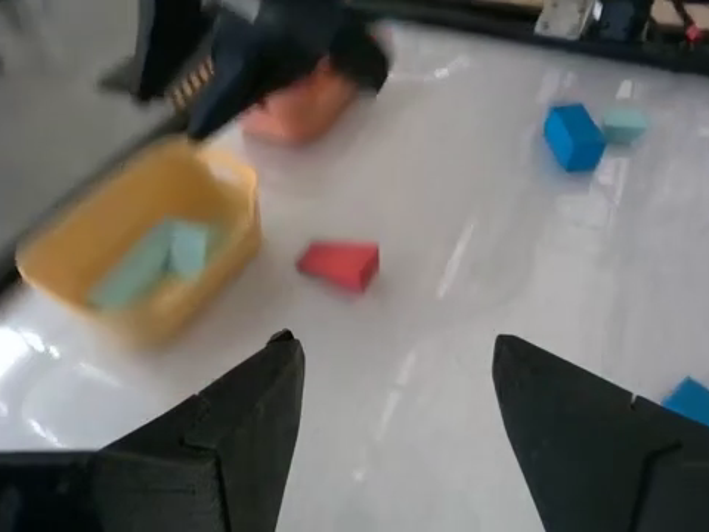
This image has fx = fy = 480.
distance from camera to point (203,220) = 391 millimeters
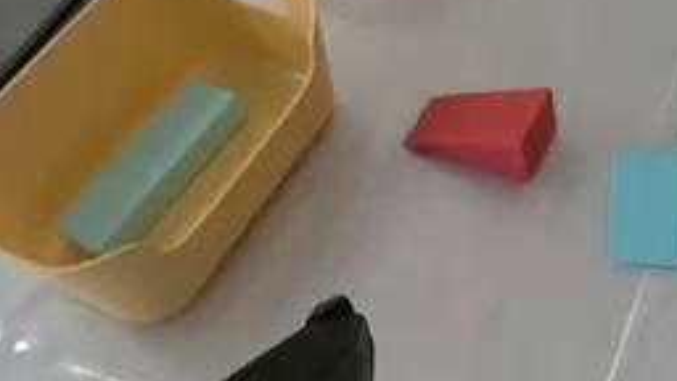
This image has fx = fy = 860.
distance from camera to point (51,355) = 354 millimeters
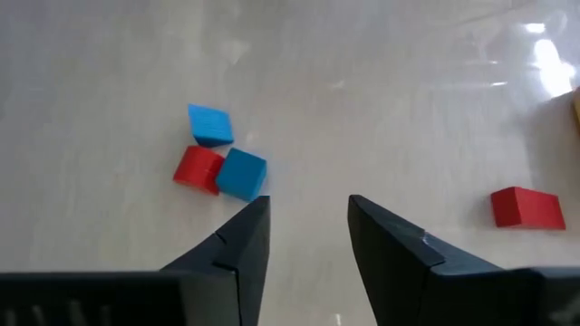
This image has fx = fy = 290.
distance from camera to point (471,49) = 300 millimeters
